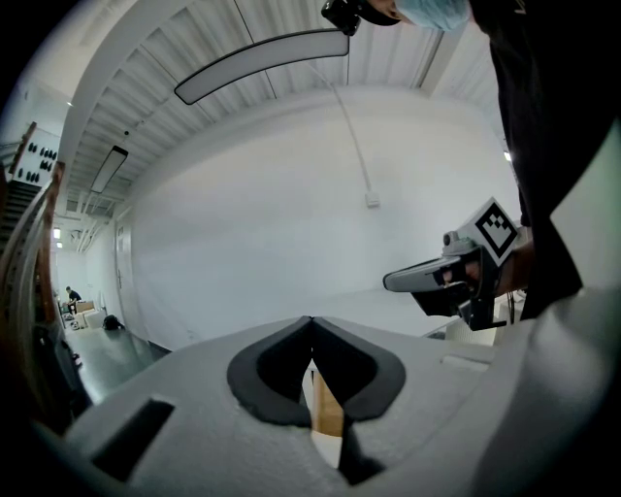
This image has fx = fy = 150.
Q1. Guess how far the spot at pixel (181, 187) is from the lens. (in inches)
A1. 46.2 in

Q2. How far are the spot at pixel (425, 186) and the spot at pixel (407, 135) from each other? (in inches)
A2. 18.9 in

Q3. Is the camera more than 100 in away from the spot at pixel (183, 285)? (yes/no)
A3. no

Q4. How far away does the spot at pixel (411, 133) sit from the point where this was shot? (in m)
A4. 0.903 m

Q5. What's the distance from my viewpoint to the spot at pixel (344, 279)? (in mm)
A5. 932 mm

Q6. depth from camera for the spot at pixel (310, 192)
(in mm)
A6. 987 mm

